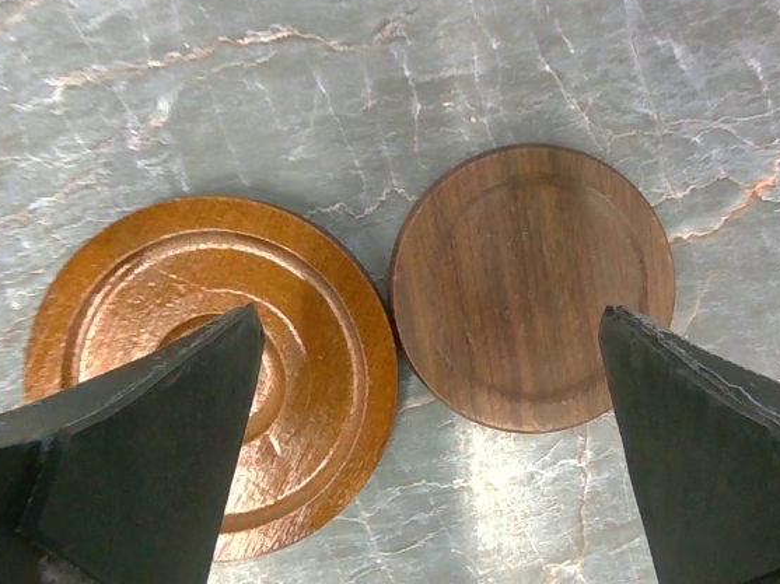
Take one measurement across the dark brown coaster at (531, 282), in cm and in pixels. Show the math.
Real size ≈ 8.9 cm
Opposite edges: (445, 402), (610, 166)
Size in the image = √((610 − 445)² + (402 − 166)²) = 288 px
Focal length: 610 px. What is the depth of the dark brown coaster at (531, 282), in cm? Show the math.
Distance = focal length × real size / size in the image = 610 × 8.9 / 288 = 18.9 cm
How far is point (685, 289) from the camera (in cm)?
19.7
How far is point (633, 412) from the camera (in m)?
0.126
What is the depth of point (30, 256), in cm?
18.5
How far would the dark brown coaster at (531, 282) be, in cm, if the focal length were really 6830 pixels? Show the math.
Distance = focal length × real size / size in the image = 6830 × 8.9 / 288 = 211.1 cm
